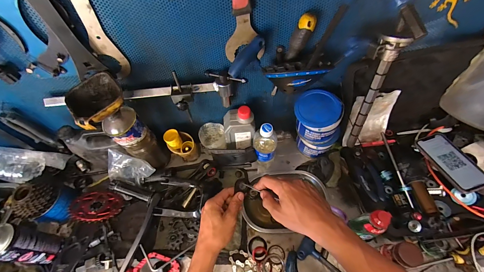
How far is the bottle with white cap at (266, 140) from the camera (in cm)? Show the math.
Edges: (265, 123), (265, 162)
Actual size ≈ 10.3 cm
Size in pixels = 162 - 123 = 39 px
Focal length ≈ 230 px
Depth = focal length · actual size / size in pixels = 230 · 10.3 / 39 = 60.7 cm
